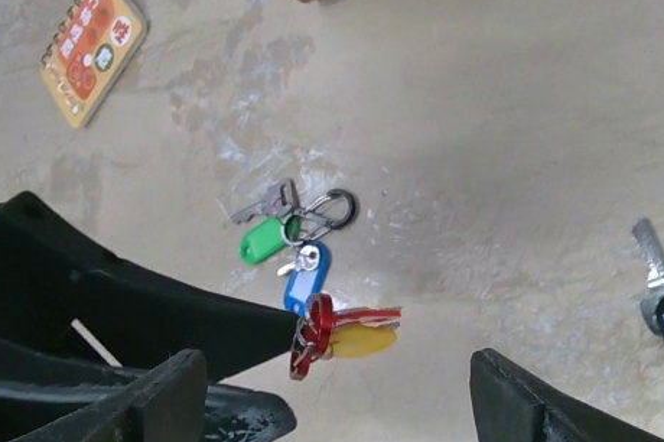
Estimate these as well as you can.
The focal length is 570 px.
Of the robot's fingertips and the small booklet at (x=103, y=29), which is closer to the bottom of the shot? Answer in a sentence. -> The robot's fingertips are closer to the bottom edge than the small booklet at (x=103, y=29).
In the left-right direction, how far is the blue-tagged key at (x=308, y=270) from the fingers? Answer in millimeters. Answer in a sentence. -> Laterally, the blue-tagged key at (x=308, y=270) lies away from the gripper tips by 19 mm to the left.
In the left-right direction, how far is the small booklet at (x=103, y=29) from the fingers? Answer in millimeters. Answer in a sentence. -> Laterally, the small booklet at (x=103, y=29) lies away from the gripper tips by 187 mm to the left.
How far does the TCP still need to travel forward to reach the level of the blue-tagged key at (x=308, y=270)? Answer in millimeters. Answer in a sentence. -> Along where the gripper points, the separation between its tips and the blue-tagged key at (x=308, y=270) is 149 mm.
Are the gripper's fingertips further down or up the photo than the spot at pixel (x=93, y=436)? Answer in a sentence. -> The gripper's fingertips are further up in the photo.
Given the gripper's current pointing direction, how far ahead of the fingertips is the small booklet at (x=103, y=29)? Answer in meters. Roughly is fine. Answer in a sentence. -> For the fingertips to be even with the small booklet at (x=103, y=29), the arm must advance 0.36 m.
